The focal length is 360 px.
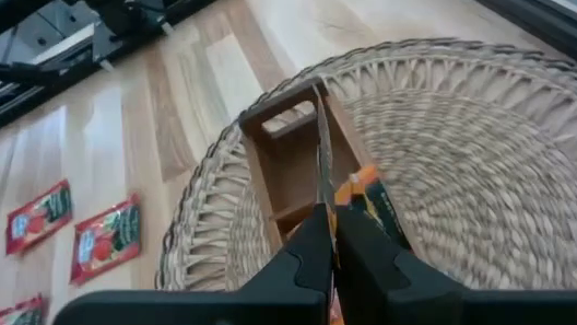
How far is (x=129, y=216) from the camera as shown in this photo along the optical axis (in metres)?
0.344

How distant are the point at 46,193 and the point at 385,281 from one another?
0.464 meters

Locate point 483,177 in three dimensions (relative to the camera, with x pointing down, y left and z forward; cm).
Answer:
(1.0, -13.4, 24.0)

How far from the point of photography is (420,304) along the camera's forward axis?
4.7 centimetres

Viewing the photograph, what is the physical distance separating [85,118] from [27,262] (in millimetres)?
197

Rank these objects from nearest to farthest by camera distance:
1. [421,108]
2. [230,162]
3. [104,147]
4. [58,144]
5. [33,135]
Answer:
1. [421,108]
2. [230,162]
3. [104,147]
4. [58,144]
5. [33,135]

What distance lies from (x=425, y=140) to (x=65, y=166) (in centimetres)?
41.4

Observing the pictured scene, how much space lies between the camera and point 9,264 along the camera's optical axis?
0.378 metres

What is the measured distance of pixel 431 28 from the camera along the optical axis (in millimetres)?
336

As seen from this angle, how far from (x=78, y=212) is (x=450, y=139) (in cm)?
37.3

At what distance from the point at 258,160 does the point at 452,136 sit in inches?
5.79

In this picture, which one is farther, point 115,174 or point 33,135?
point 33,135

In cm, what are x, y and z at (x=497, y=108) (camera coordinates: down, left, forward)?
(-4.0, -15.8, 26.2)

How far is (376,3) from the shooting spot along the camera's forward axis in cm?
38.9

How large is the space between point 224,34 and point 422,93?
0.940 ft

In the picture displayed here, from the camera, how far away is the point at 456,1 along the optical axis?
1.128 ft

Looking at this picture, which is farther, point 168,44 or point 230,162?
point 168,44

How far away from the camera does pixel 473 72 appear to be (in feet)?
0.943

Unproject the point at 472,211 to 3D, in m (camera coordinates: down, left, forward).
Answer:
(0.032, -0.121, 0.230)

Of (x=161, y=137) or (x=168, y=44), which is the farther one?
(x=168, y=44)

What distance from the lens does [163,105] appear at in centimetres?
43.2

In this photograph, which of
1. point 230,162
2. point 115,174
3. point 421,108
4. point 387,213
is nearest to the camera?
point 387,213

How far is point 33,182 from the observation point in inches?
17.51
